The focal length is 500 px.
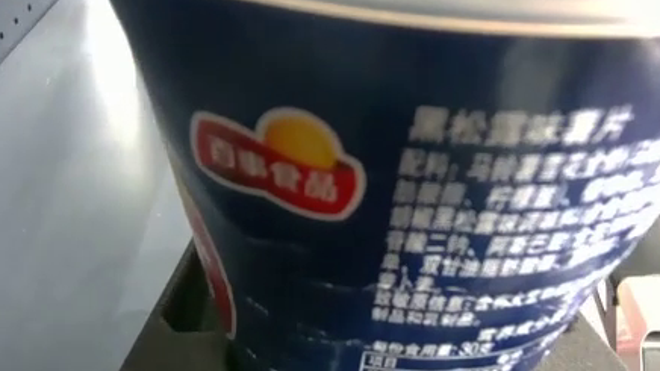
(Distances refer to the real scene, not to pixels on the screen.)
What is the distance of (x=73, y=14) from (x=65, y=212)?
0.258 meters

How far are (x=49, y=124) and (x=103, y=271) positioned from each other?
0.142 m

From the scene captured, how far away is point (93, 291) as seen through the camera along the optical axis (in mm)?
238

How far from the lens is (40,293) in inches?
9.28

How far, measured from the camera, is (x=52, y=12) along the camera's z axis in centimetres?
45.0

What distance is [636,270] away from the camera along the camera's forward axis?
40.0cm

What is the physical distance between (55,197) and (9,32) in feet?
0.665

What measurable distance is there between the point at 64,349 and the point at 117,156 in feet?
0.437

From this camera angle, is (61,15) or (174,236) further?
(61,15)

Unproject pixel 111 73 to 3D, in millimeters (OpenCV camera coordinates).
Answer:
(-169, -86, 381)

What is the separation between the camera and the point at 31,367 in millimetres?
209

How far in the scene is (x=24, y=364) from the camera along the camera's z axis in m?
0.210

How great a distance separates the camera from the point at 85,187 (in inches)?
11.44

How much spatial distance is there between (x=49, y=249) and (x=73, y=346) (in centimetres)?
6.4

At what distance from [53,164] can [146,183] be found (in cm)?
6.4

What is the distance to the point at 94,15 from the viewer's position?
0.446 meters

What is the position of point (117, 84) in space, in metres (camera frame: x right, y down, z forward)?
(-0.160, -0.076, 0.371)

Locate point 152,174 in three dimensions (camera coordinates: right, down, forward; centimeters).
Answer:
(-10.8, -0.6, 30.1)

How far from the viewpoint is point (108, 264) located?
0.250m

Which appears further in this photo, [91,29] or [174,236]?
[91,29]
